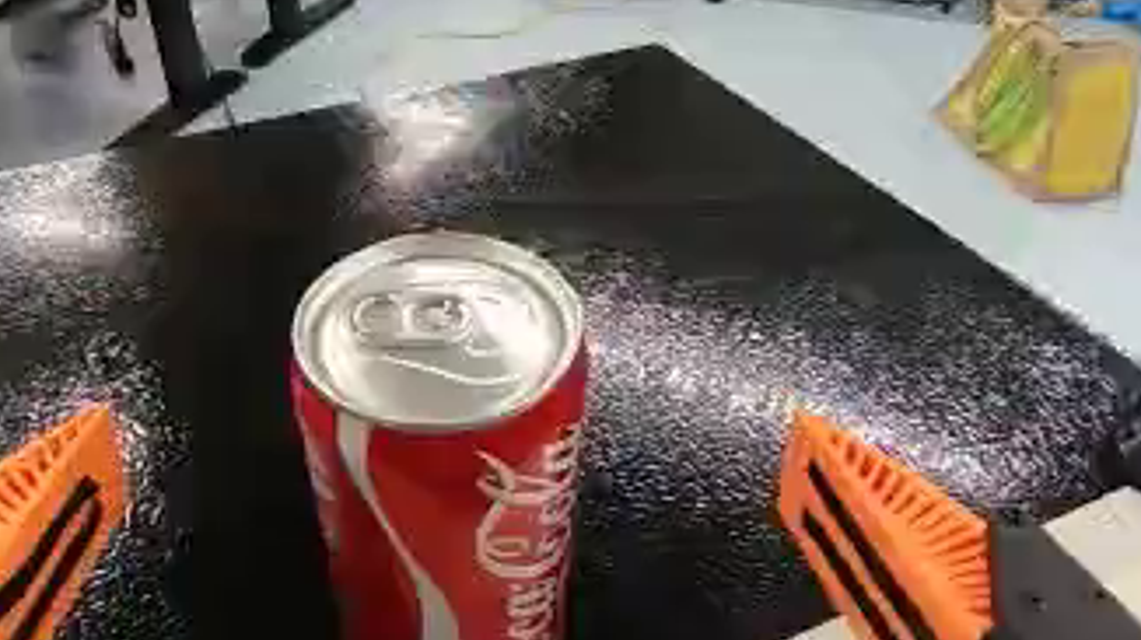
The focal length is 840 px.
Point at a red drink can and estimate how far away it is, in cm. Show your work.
Pixel: (435, 344)
Edge pixels: (309, 475), (575, 475)
Size in the image = 575 - 309 = 266 px
Physical size: about 5.1 cm
Depth = focal length * physical size / size in the image = 840 * 5.1 / 266 = 16.1 cm
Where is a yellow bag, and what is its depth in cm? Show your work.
Pixel: (1041, 106)
Edge pixels: (1022, 187), (1055, 26)
Size in the image = sqrt((1055 - 1022)^2 + (187 - 26)^2) = 164 px
Physical size: about 35.2 cm
Depth = focal length * physical size / size in the image = 840 * 35.2 / 164 = 180.3 cm
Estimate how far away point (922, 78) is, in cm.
231.0
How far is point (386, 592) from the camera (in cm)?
17.0
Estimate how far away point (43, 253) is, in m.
0.35
